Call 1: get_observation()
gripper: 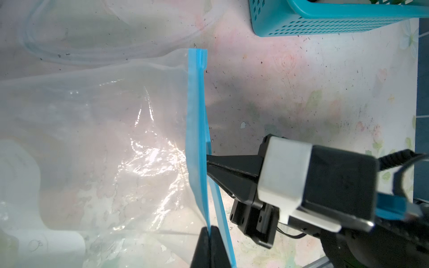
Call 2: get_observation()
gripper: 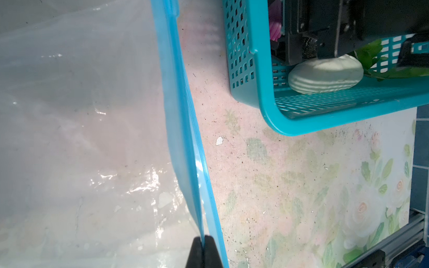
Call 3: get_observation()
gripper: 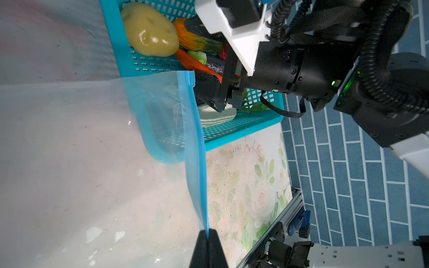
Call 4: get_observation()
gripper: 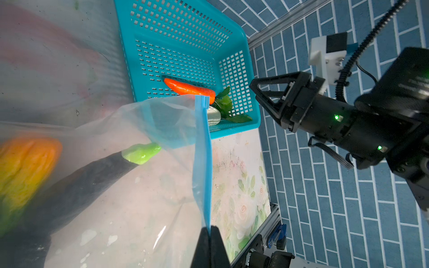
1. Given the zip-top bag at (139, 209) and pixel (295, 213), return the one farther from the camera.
pixel (295, 213)
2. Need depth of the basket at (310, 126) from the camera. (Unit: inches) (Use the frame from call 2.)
6.2
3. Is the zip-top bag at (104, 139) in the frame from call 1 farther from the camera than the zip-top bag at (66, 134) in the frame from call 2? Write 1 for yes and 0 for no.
1
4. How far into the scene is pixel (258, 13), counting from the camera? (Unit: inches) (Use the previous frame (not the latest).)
4.7
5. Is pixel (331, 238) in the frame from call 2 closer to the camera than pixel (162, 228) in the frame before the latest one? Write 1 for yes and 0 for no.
0
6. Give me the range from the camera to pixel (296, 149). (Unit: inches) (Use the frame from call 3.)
26.7
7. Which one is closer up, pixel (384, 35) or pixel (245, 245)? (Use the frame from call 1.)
pixel (245, 245)
